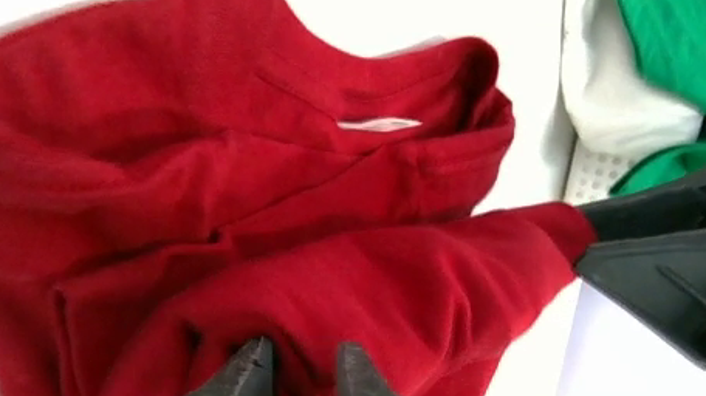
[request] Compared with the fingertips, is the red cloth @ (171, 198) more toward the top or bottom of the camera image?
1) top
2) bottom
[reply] 1) top
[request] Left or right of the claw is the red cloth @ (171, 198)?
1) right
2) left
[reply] 2) left
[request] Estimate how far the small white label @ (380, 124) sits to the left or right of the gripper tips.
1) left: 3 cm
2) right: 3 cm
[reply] 2) right: 3 cm
